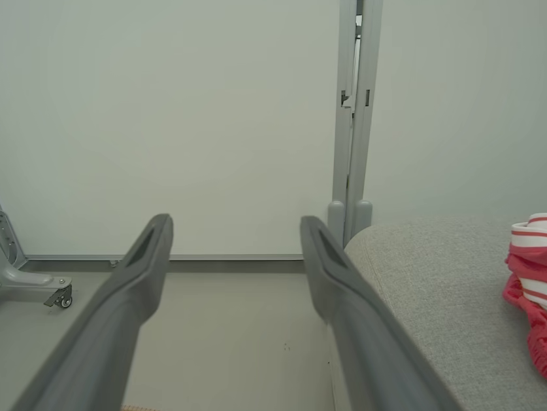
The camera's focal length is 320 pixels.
[request] Give me the depth of the seat at [434, 284]. (in cm) Return JSON.
[reply] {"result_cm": 38.1}
[request] what depth is the point at [191, 300] at
(in cm) Return JSON.
[reply] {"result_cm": 84.9}
[request] farther from camera: the point at [257, 12] or the point at [310, 330]? Return JSON.
[reply] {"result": "point at [310, 330]"}
[request] Distance, the point at [310, 330] to the seat at [434, 284] in cm? Return JSON.
[reply] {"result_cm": 44.3}
[request] depth from camera for the point at [451, 112]
(in cm) Return JSON.
[reply] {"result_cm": 74.3}
[request] Is the point at [537, 204] less than 54 centimeters from the camera? Return JSON.
[reply] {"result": false}
[request] Depth ordering question: the point at [364, 139] in front of the point at [416, 319] relative to the camera? Return JSON.
[reply] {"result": false}
[request] How far from the point at [416, 319] is the point at [451, 112] in cm? Return JSON.
[reply] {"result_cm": 55.8}
